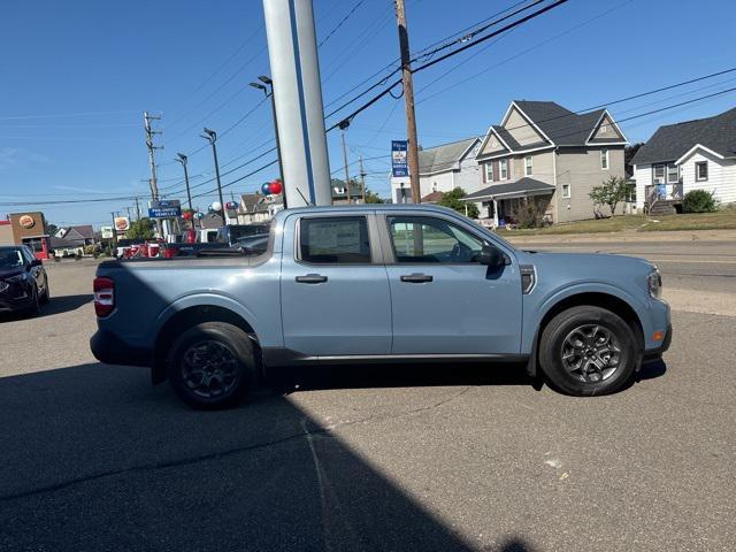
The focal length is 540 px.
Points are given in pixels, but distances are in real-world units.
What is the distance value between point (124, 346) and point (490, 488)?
3423mm

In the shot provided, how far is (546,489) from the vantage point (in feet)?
10.9

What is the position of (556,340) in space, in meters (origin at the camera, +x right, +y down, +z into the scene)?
(1.65, 0.57, 4.70)

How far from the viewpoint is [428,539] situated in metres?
2.88

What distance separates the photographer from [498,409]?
461 centimetres

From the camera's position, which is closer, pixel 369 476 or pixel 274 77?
pixel 369 476

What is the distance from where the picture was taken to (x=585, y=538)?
9.25 ft

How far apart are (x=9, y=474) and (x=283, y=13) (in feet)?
39.2

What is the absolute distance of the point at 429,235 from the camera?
4.91 metres

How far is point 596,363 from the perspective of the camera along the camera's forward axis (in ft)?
15.6

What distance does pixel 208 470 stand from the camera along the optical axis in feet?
12.4

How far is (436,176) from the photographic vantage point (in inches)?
2411

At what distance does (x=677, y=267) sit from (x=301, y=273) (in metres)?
11.9

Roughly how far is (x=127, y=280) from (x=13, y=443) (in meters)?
1.60

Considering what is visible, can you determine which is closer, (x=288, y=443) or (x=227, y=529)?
(x=227, y=529)

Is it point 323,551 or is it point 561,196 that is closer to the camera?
point 323,551

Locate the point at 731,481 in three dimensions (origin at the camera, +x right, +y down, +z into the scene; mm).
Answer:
(2225, 1255, 3281)

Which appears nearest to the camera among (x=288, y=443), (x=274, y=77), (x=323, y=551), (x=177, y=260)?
(x=323, y=551)

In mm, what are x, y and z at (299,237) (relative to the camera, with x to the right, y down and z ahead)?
(-626, -353, 4914)

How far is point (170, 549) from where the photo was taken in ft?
9.50

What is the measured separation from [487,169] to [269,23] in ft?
119

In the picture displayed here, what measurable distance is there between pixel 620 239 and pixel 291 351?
2219 centimetres

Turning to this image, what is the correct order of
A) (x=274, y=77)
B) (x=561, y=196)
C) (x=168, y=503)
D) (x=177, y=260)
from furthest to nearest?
(x=561, y=196) → (x=274, y=77) → (x=177, y=260) → (x=168, y=503)
